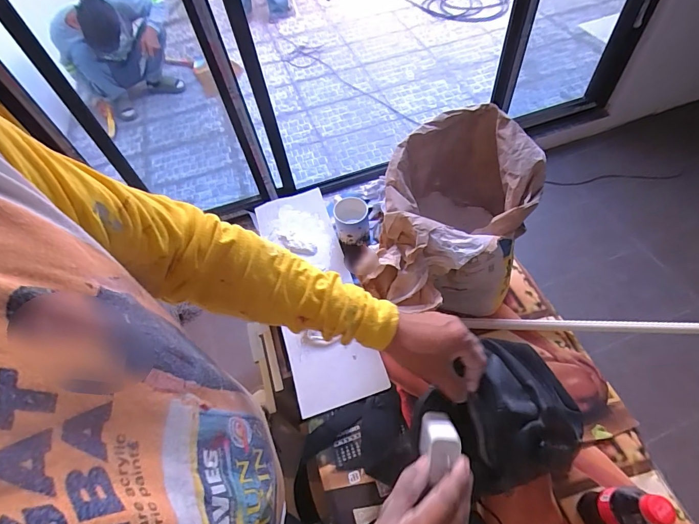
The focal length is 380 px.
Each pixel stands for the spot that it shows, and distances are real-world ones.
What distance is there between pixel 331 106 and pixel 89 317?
2.39 metres

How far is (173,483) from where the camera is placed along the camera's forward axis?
0.839ft

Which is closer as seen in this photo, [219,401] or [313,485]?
[219,401]

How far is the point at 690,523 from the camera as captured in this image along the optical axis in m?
0.59

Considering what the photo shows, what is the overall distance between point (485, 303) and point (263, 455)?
20.98 inches

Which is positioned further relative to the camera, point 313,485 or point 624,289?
point 624,289

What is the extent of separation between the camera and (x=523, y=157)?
0.65 meters

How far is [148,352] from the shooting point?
260mm

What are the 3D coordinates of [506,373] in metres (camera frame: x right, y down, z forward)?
(0.223, 0.158, 0.538)

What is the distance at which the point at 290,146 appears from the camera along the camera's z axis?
2179mm

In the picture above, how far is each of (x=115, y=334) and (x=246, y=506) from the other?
184 mm

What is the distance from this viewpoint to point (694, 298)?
1657mm

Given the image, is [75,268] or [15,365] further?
[75,268]

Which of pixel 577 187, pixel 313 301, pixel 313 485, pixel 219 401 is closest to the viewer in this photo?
pixel 219 401

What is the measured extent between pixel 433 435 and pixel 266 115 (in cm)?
144.0

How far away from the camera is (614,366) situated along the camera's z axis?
4.643 ft

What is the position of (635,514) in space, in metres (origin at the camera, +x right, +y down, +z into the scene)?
(0.369, 0.324, 0.487)

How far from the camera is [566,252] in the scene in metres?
1.71

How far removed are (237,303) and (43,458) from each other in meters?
0.23

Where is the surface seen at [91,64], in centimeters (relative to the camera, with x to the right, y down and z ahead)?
(-147.4, -112.9, 220.4)

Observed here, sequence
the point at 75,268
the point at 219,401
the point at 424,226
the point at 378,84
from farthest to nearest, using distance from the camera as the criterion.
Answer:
the point at 378,84 > the point at 424,226 > the point at 219,401 > the point at 75,268

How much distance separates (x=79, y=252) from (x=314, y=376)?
1.991 feet

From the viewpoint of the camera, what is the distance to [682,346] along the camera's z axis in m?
1.52
